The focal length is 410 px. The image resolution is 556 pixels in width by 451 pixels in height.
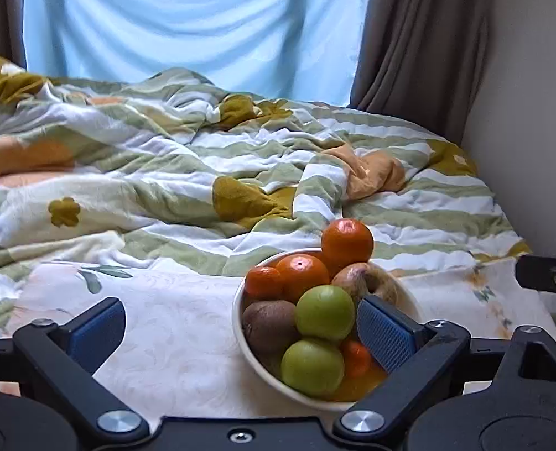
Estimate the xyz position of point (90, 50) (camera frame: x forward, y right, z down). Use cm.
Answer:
(135.1, -70.3, -66.6)

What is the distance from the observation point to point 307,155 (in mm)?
1012

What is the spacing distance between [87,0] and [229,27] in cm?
54.9

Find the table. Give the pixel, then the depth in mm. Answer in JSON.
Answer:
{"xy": [175, 321], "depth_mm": 393}

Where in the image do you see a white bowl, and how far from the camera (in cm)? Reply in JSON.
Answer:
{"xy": [239, 311], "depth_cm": 37.8}

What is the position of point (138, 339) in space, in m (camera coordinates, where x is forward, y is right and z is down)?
(0.369, -0.132, 0.110)

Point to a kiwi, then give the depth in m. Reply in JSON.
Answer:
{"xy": [270, 326], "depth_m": 0.359}

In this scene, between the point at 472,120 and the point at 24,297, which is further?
the point at 472,120

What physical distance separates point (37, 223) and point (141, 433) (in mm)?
747

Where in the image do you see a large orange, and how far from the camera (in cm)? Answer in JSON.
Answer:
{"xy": [347, 240], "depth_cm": 42.3}

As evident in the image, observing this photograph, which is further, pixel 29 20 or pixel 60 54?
pixel 60 54

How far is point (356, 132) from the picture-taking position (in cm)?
121.9

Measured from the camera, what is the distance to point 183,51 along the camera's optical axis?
1408mm

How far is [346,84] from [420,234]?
0.911m

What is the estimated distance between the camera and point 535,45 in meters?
0.981

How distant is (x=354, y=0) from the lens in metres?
1.371

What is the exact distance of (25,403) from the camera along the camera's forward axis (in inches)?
2.29

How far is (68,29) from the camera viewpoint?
1.284 metres

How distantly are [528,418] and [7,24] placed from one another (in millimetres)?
1592

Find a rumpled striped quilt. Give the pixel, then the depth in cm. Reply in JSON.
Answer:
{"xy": [130, 183], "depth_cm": 78.2}

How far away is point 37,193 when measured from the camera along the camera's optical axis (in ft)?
2.325

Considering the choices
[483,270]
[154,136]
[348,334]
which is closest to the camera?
[348,334]
